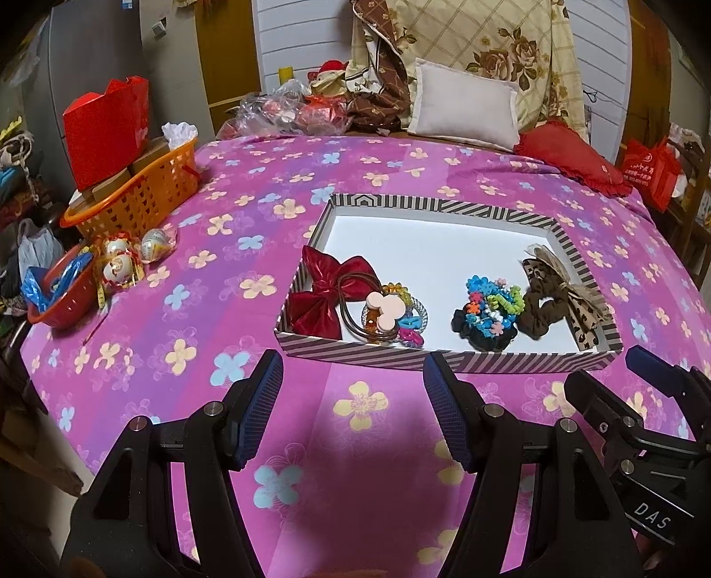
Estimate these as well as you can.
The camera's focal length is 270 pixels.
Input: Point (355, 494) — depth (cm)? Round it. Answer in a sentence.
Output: Measured from the camera, point (355, 494) is 15 cm away.
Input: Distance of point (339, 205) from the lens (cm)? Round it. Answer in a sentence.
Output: The distance from the camera to point (339, 205) is 36 cm.
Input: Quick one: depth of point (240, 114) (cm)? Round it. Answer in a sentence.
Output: From the viewpoint of this photo, point (240, 114) is 69 cm away.
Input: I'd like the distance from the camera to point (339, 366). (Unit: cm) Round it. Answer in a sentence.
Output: In this image, the depth of point (339, 366) is roughly 22 cm.
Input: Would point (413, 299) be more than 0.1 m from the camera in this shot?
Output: Yes
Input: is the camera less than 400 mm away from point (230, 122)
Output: No
